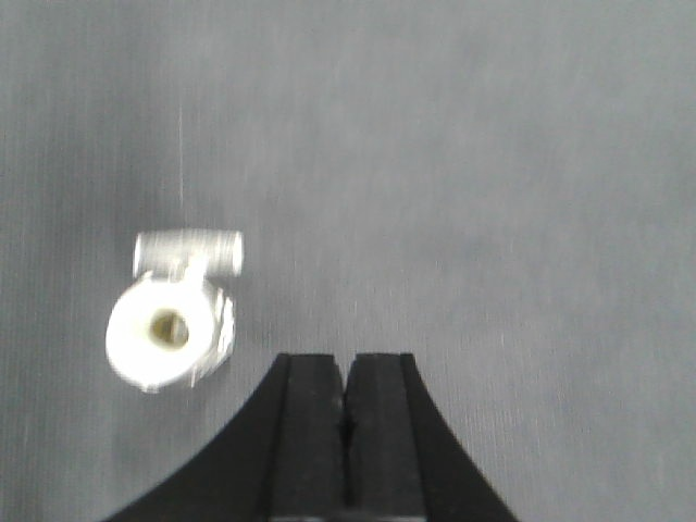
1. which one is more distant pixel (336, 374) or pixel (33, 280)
The more distant is pixel (33, 280).
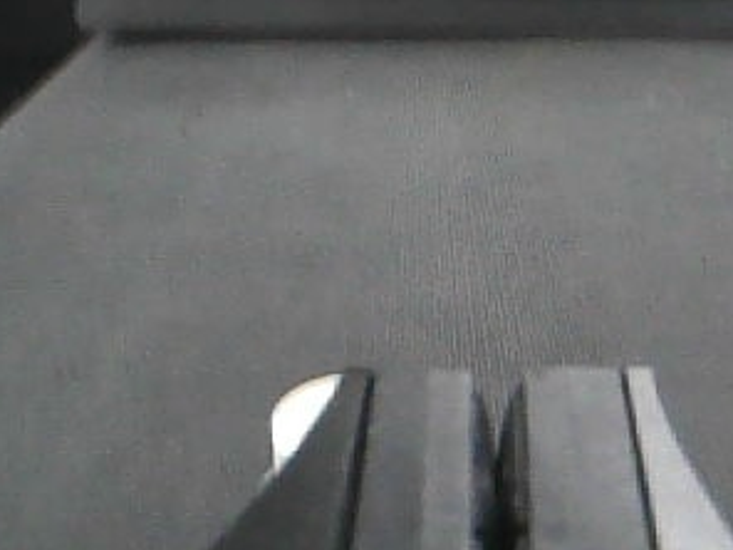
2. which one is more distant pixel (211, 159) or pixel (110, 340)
The more distant is pixel (211, 159).
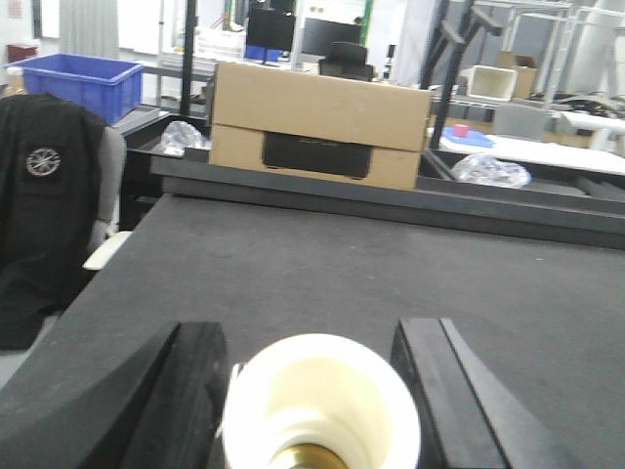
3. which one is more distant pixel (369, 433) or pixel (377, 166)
The more distant is pixel (377, 166).
